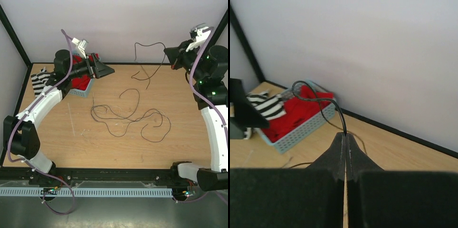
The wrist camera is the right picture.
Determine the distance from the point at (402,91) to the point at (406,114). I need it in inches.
3.9 in
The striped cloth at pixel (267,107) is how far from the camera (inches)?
28.7 in
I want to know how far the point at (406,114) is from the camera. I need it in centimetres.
65.8 cm
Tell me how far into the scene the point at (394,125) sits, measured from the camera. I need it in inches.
28.7 in
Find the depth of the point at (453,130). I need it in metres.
0.595 m
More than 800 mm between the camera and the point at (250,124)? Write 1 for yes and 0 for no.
0
